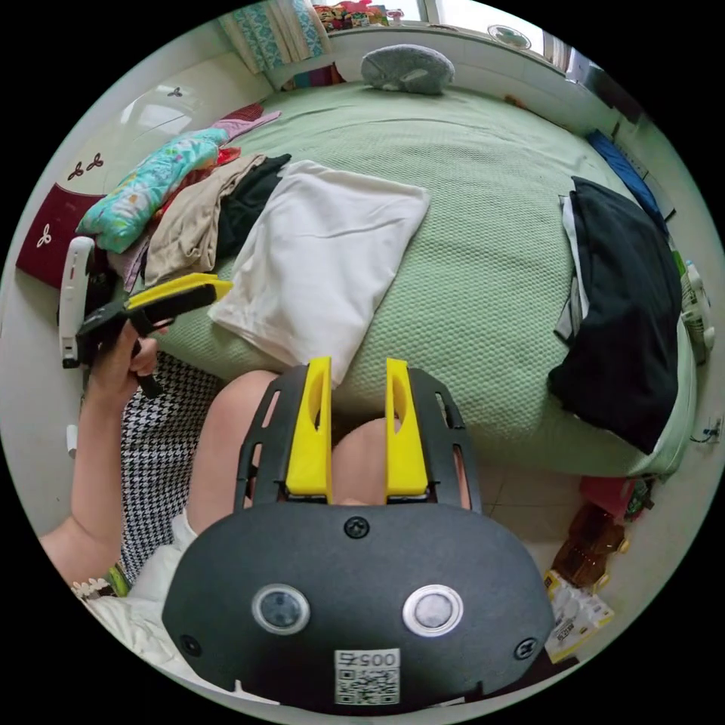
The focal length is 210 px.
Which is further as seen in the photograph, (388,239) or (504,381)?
(388,239)

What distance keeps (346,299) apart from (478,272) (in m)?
0.19

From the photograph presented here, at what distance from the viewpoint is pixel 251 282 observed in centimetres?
29.7

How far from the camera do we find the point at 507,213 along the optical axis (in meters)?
0.26

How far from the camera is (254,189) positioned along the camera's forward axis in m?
0.32

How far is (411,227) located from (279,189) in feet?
0.83

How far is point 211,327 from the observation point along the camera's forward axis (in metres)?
0.33

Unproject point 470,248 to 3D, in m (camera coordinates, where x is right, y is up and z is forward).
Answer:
(0.156, 0.175, 0.262)

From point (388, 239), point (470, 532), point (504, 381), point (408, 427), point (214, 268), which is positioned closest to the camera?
point (470, 532)

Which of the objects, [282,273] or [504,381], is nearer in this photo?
[504,381]

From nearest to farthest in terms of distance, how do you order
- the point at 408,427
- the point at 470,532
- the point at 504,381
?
the point at 470,532 < the point at 408,427 < the point at 504,381

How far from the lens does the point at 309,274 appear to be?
11.19 inches

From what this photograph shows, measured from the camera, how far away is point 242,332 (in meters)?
0.30

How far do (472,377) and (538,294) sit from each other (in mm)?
169

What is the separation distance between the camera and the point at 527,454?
23.5 cm

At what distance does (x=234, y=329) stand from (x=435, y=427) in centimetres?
34.5

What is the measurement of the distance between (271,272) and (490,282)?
326 mm

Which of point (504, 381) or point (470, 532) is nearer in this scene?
point (470, 532)

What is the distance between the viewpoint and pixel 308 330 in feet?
0.91

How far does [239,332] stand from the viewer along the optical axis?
30.8 centimetres

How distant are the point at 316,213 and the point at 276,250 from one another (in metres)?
0.10

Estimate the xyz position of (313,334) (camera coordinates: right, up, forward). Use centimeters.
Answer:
(-6.9, 4.3, 27.6)

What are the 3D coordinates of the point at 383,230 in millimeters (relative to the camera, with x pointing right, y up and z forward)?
(29, 211, 287)
